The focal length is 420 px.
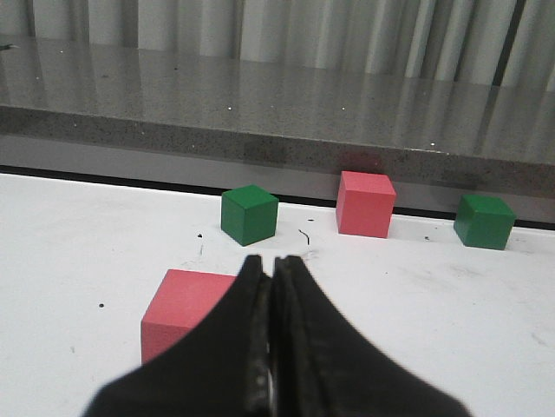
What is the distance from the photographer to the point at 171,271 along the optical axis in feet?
1.077

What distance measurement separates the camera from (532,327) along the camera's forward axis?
398 millimetres

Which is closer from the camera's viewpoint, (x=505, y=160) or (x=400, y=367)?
(x=400, y=367)

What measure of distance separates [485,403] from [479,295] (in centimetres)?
14.0

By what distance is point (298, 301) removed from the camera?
0.306 feet

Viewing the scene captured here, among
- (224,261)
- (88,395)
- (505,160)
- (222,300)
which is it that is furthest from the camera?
(505,160)

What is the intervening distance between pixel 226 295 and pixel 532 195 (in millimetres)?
583

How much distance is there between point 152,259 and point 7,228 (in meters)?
0.173

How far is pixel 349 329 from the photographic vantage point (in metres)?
0.082

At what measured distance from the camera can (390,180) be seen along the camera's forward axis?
57.0cm

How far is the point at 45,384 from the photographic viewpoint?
29.7 cm

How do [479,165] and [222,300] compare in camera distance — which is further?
[479,165]

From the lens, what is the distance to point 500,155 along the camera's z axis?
1.840 feet

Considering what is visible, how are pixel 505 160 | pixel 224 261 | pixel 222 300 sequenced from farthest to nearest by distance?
1. pixel 505 160
2. pixel 224 261
3. pixel 222 300

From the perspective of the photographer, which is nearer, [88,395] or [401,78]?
[88,395]

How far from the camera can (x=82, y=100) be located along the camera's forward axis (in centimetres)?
62.4

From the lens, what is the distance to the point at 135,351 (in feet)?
1.086

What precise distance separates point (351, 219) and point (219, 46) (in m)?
0.776

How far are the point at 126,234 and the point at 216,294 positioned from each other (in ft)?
0.710

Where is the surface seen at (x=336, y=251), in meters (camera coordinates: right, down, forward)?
(0.067, 0.071, 0.488)

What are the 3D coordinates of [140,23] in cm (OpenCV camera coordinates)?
(-36.0, -43.1, 111.8)

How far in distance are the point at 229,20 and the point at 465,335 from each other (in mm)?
970

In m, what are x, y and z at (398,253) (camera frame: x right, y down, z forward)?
(0.140, 0.074, 0.497)
